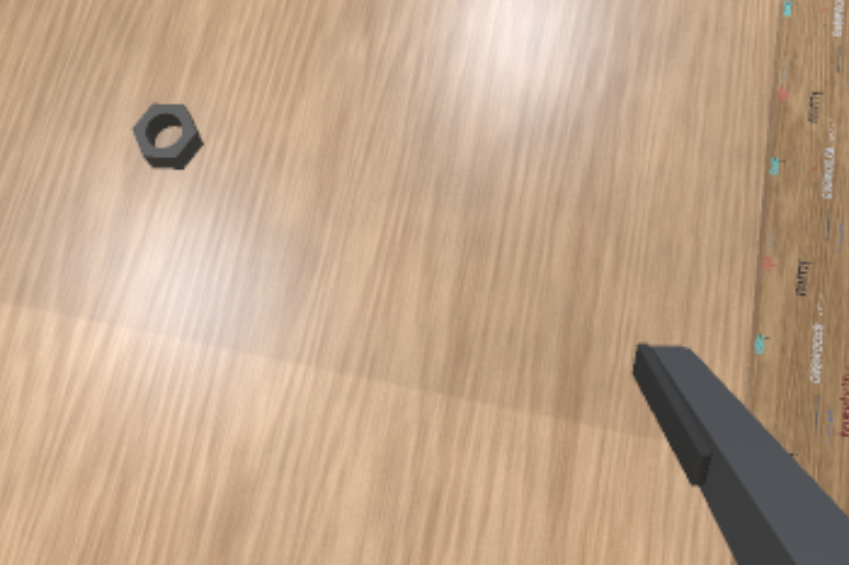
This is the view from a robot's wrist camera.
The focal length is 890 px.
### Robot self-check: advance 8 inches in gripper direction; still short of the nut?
no

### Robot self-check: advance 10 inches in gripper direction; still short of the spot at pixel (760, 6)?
no

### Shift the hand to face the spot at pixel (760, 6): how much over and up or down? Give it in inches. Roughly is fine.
Move the gripper 5 inches to the right and 0 inches up.

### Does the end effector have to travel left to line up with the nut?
yes

